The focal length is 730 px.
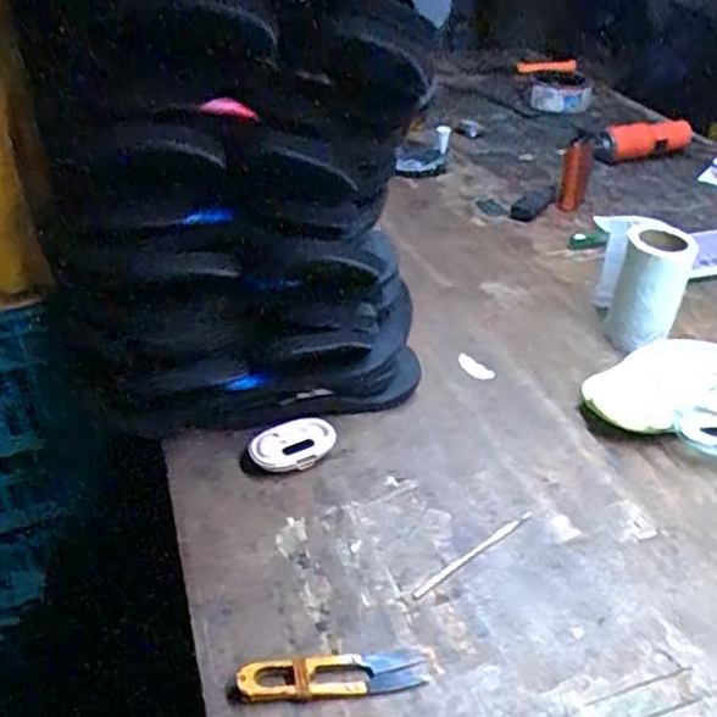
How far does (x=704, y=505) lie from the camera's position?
0.505 meters

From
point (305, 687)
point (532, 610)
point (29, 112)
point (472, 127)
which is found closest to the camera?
point (305, 687)

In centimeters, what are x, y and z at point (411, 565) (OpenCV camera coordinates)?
(3.4, 13.2, 46.4)

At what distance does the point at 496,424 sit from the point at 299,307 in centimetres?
18.5

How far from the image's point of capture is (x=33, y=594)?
681 millimetres

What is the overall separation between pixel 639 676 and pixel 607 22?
70.14 inches

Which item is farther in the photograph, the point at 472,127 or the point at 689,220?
the point at 472,127

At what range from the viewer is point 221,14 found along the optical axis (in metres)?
0.339

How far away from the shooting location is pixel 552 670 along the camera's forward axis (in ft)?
1.333

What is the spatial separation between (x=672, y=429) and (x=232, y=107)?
0.385m

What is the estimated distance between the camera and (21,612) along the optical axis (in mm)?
683

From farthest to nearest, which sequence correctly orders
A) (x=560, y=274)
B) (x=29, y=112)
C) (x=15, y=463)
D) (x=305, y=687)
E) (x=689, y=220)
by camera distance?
(x=689, y=220)
(x=560, y=274)
(x=15, y=463)
(x=29, y=112)
(x=305, y=687)

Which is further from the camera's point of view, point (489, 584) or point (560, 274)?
point (560, 274)

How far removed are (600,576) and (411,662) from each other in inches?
5.37

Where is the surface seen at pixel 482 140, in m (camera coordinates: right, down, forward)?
(0.177, -0.312, 1.039)

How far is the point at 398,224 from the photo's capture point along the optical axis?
80.2 centimetres

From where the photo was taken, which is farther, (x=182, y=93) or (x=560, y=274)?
(x=560, y=274)

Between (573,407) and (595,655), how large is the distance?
217mm

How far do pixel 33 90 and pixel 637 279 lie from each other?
0.478 m

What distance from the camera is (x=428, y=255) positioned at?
763 mm

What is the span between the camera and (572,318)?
694 mm

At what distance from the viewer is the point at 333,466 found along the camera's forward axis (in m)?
0.534

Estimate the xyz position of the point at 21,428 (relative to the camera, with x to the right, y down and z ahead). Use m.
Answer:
(-0.269, 0.056, 0.578)
